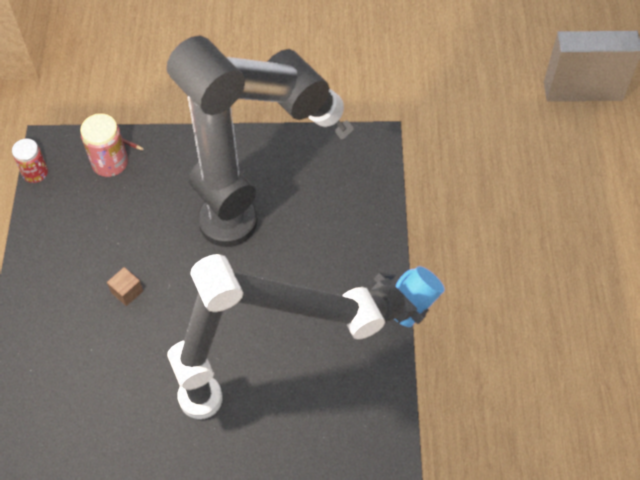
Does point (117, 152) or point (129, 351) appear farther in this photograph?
point (117, 152)

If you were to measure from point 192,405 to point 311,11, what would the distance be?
7.433 feet

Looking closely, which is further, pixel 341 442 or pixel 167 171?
pixel 167 171

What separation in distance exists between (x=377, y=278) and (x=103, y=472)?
69.4 cm

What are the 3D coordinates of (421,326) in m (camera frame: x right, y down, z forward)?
(0.330, 0.281, 3.239)

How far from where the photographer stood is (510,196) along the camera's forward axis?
3.495m

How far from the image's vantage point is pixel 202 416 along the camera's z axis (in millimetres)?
2090

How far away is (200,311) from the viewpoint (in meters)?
1.788

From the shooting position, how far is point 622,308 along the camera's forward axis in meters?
3.265

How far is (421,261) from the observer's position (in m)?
3.364

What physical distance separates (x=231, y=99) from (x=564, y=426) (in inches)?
66.75

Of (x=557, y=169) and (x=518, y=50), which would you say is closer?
(x=557, y=169)

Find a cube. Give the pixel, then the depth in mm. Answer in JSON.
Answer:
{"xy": [125, 286], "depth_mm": 2211}

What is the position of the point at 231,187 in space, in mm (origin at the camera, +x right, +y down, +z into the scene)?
(-192, -114, 2161)

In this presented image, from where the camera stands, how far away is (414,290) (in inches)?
83.26

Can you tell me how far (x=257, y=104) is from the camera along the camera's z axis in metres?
3.718

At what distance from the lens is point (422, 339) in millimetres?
3215

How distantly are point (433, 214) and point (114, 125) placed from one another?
4.730 ft
